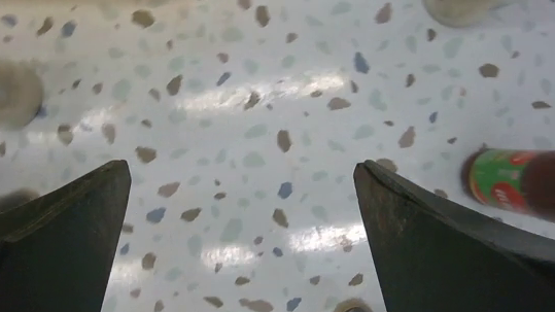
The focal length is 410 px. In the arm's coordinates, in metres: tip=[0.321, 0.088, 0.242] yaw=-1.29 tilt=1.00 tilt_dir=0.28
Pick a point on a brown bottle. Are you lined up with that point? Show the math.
Brown bottle: at (518, 181)
Spot straight below the gripper: (244, 170)
Offset right in the image ≈ 0.204 m
Offset up in the image ≈ -0.010 m
Image right, in the arm's axes = (cos(yaw), sin(yaw)) = (cos(-1.29), sin(-1.29)) = (0.277, -0.961)
Image up, in the arm's axes = (-sin(yaw), cos(yaw)) = (0.961, 0.277)
Move = offset right × image right + offset up × image up = 0.204 × (0.277, -0.961) + (-0.010) × (0.961, 0.277) = (0.047, -0.199) m
New position = tip + move = (0.321, 0.088) + (0.047, -0.199) = (0.368, -0.111) m
Distance to move = √(0.047² + (-0.199)²) = 0.204 m
Lined up (within 0.02 m)? 0.204 ≥ 0.02, so no
